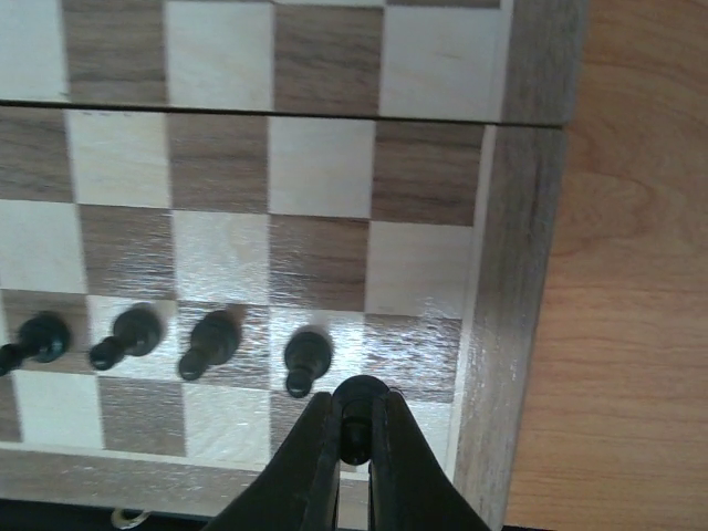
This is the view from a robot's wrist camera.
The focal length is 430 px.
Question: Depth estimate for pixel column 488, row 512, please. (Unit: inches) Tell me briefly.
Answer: Pixel column 488, row 512 has a depth from the camera of 6.0 inches.

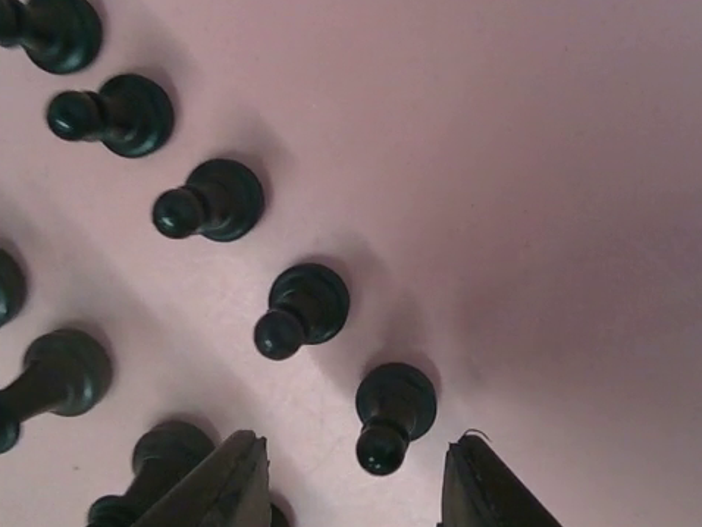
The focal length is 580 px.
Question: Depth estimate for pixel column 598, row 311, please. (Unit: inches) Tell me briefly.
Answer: Pixel column 598, row 311 has a depth from the camera of 4.0 inches.

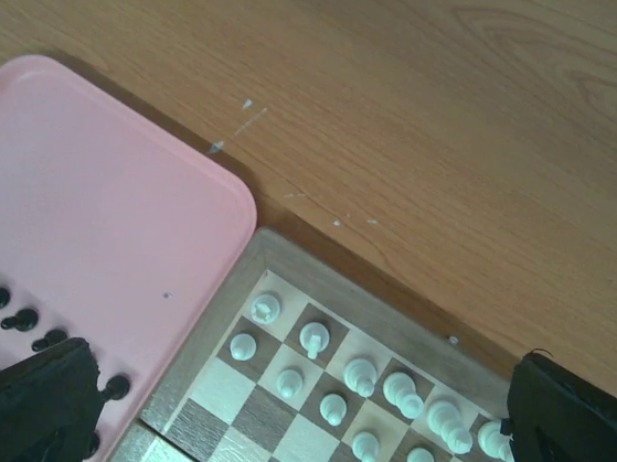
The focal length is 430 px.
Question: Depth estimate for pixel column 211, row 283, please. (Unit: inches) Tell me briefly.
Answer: Pixel column 211, row 283 has a depth from the camera of 11.6 inches.

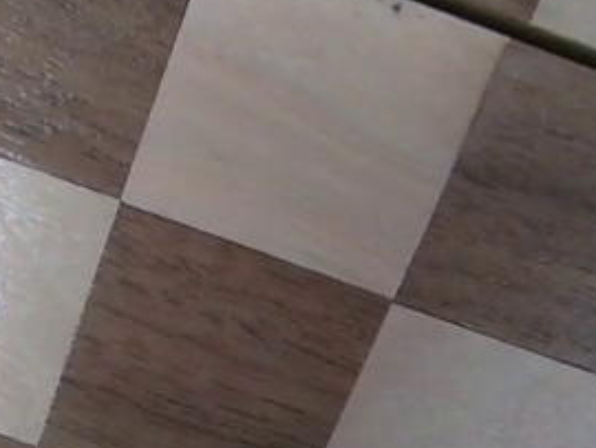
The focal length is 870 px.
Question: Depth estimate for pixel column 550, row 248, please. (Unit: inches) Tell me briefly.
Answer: Pixel column 550, row 248 has a depth from the camera of 3.8 inches.

